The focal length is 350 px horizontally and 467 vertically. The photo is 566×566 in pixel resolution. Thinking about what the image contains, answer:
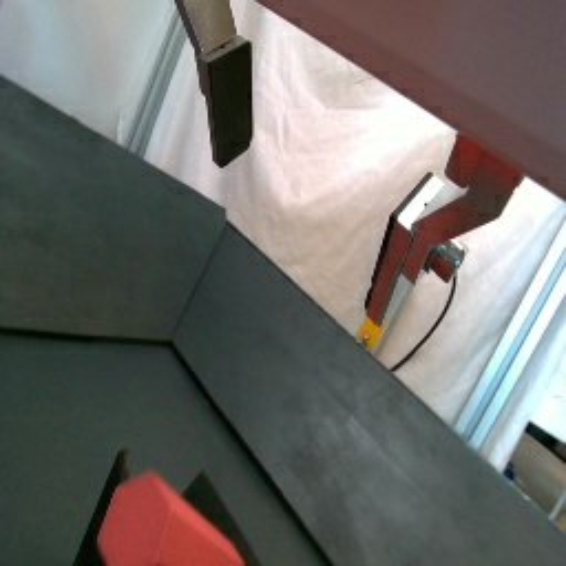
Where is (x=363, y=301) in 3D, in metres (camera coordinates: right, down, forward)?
(0.154, 0.022, 0.610)

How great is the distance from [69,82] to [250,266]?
25.85 inches

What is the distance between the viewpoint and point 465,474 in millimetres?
412

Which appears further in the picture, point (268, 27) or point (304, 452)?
point (268, 27)

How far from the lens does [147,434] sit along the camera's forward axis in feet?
1.190

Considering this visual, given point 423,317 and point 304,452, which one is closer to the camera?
point 304,452

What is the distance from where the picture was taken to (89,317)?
0.417 meters

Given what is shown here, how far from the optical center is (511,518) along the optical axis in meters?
0.386

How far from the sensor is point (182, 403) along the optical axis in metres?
0.438

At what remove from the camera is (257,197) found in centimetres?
73.5

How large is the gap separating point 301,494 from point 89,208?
36.9 cm

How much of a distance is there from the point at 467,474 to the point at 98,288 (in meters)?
0.483

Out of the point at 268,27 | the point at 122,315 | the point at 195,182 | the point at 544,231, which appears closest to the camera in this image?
the point at 122,315

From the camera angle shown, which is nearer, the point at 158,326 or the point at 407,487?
the point at 407,487

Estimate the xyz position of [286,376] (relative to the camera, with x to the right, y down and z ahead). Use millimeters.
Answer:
(14, 96, 485)

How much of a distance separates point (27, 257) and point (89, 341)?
9.9cm

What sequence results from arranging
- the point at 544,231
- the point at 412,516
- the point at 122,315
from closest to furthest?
the point at 412,516 < the point at 122,315 < the point at 544,231

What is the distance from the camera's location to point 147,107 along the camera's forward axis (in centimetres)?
95.1

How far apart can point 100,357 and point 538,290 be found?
57.6 centimetres

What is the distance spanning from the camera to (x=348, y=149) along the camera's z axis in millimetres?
657

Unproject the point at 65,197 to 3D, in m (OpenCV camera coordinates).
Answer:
(-0.252, -0.079, 0.410)

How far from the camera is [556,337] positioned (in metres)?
0.461

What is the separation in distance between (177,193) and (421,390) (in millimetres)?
462
